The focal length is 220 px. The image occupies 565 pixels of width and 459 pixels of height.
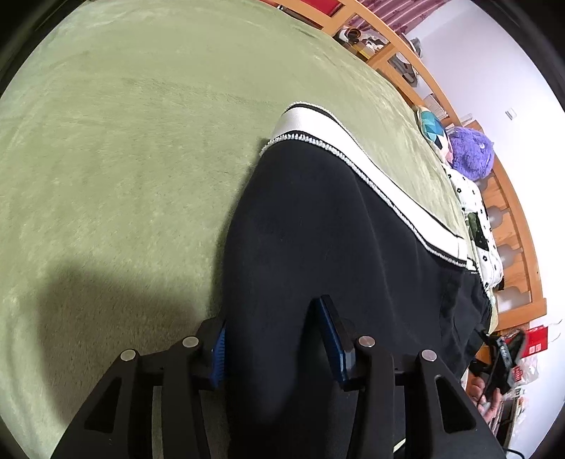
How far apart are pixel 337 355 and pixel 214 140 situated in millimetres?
151

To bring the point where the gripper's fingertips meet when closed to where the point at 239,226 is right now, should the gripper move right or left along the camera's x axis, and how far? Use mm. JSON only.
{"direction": "left", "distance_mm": 21}

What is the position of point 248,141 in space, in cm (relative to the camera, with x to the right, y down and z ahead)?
(-2.4, -8.1, 15.6)

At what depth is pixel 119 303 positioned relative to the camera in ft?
0.26

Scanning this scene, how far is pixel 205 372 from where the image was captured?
62 millimetres

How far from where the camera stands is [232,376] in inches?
3.39

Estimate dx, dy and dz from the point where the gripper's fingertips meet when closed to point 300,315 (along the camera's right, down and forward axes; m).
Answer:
(0.011, 0.001, -0.023)

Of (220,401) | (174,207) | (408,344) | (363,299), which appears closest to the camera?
(220,401)

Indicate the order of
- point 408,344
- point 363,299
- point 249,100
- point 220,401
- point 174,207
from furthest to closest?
1. point 249,100
2. point 408,344
3. point 363,299
4. point 174,207
5. point 220,401

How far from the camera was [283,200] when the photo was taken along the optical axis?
119mm

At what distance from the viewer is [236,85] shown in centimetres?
18.1

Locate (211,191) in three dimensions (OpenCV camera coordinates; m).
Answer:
(-0.041, -0.033, 0.125)

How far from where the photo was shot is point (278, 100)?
0.21 m

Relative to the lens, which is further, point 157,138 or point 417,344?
point 417,344

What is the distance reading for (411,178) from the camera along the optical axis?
0.37 m

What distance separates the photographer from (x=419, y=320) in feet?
0.58

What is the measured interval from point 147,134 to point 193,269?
0.323ft

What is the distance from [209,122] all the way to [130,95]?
0.08 m

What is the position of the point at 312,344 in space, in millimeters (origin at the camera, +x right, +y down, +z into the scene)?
(17, 52, 106)

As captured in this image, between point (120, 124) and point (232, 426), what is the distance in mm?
200

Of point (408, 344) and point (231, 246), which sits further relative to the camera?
point (408, 344)

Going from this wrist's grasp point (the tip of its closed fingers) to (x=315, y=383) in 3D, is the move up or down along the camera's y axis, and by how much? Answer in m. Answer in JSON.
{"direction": "down", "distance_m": 0.039}

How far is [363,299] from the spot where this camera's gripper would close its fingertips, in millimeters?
55

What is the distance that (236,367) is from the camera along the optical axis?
0.09 metres

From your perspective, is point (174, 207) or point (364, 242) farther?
point (364, 242)

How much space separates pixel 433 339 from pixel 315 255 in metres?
0.19

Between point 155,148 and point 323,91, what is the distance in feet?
0.99
